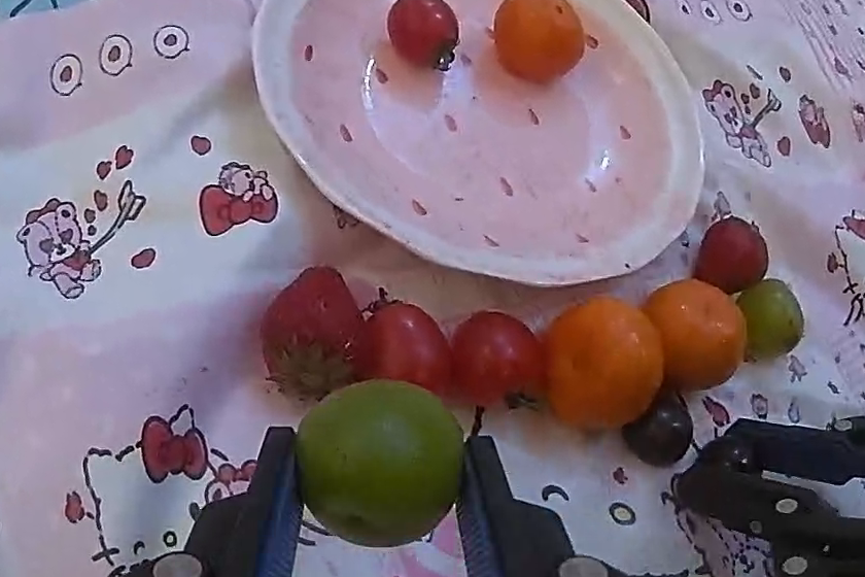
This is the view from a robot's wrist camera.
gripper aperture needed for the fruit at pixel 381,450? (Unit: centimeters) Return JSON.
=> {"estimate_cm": 2.9}
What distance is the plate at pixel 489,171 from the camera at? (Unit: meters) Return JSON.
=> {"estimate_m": 0.252}
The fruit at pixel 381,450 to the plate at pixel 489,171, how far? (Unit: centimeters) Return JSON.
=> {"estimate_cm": 17.2}
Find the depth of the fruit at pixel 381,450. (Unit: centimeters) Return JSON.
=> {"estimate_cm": 10.5}
